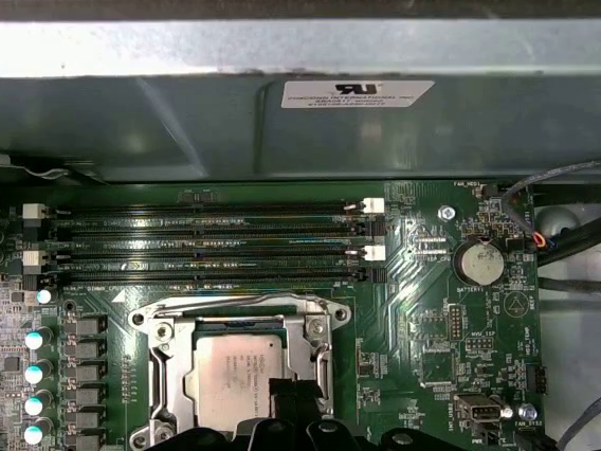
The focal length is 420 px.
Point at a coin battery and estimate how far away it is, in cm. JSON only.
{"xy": [479, 263], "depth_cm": 19.3}
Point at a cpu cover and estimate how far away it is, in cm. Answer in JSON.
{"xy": [165, 366], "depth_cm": 18.8}
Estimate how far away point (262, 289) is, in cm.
19.5
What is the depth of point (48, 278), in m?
0.18
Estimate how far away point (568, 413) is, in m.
0.21
